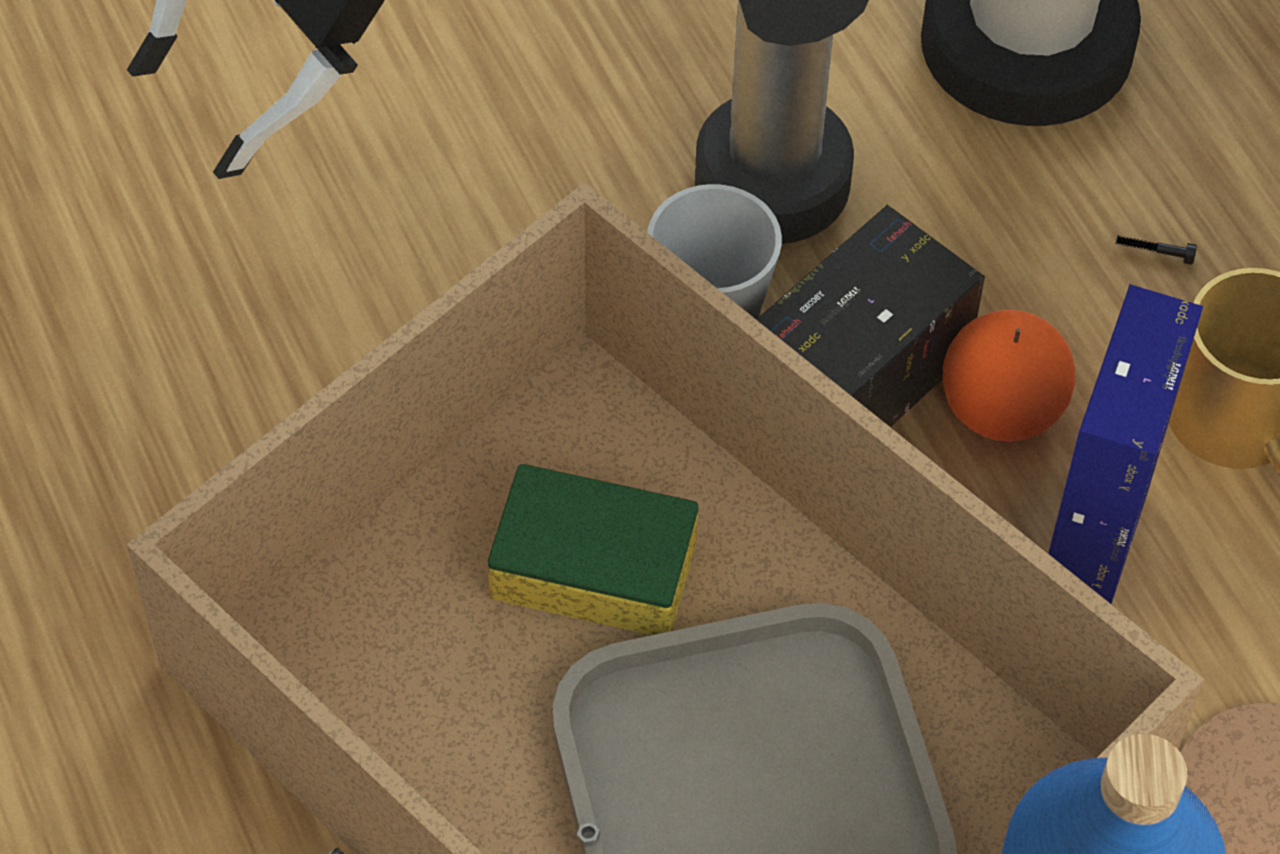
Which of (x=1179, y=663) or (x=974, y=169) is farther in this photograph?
(x=974, y=169)

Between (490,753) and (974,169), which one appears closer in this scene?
(490,753)

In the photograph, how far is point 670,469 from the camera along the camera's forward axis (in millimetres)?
1527

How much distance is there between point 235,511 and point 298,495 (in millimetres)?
46

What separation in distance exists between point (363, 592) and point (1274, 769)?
1.514 ft

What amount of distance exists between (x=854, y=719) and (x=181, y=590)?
1.110 ft

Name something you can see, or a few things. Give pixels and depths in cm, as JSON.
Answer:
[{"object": "bolt", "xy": [1161, 248], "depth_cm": 160.1}, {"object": "sponge", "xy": [593, 550], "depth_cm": 145.7}]

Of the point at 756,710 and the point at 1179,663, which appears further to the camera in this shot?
the point at 756,710

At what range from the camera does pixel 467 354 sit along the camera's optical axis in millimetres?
1483

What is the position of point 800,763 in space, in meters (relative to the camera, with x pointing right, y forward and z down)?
(0.078, 1.433, 0.165)

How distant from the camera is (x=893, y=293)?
150.4cm

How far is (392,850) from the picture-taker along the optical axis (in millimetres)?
1355

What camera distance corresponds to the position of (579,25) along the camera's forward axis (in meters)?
1.693

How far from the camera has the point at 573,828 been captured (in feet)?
4.647

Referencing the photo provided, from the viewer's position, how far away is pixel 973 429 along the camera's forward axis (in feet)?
4.993

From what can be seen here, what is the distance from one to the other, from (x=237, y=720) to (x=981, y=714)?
365mm

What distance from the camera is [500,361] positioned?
1516 millimetres

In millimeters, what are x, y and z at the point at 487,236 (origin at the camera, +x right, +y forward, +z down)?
(-84, 1611, -105)
